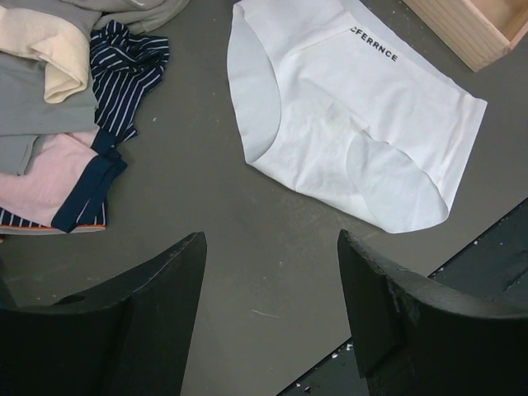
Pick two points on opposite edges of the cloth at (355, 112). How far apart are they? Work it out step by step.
Actual span ~ 29.1 cm
Edge pixels: (228, 56), (466, 161)
Span in pixels = sqrt((466 - 228)**2 + (161 - 56)**2) = 260 px
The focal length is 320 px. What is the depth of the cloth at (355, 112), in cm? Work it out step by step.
Depth = focal length * actual span / span in pixels = 320 * 29.1 / 260 = 35.8 cm
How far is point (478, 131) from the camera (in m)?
0.375
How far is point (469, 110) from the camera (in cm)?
37.6
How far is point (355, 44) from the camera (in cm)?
35.7
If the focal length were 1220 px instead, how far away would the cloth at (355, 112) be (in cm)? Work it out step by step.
Depth = focal length * actual span / span in pixels = 1220 * 29.1 / 260 = 136.5 cm
